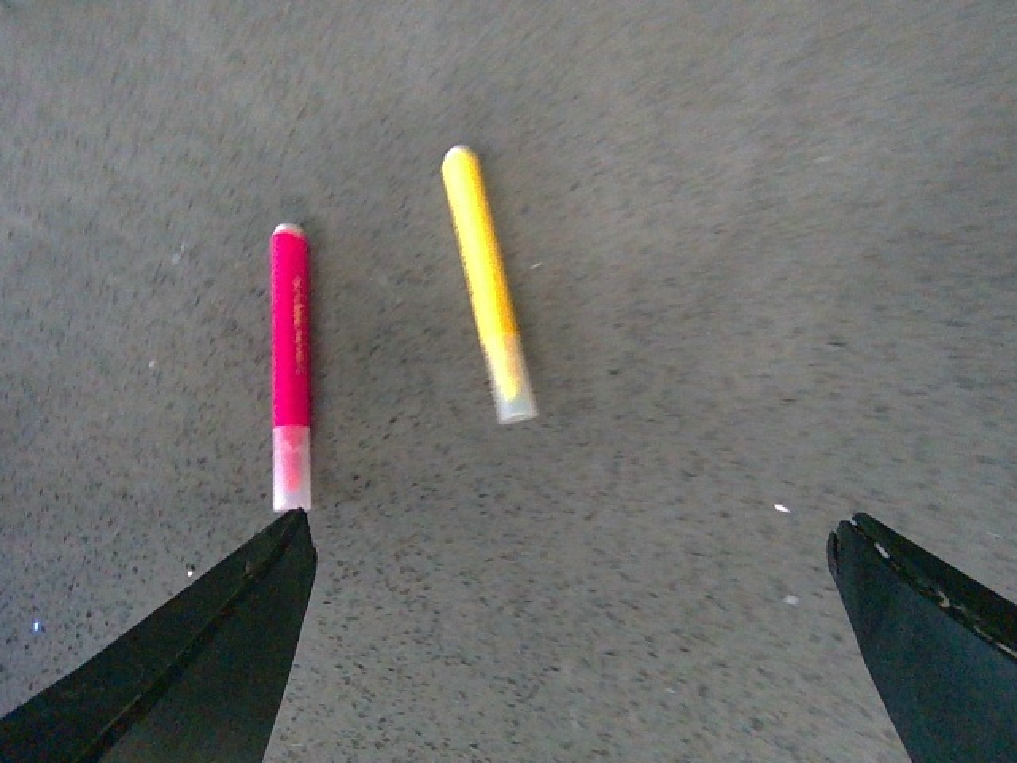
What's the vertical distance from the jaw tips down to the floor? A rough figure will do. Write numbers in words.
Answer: Seventeen centimetres
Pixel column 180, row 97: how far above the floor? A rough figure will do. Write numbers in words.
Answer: Zero centimetres
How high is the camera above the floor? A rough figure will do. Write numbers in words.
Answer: Twenty-seven centimetres
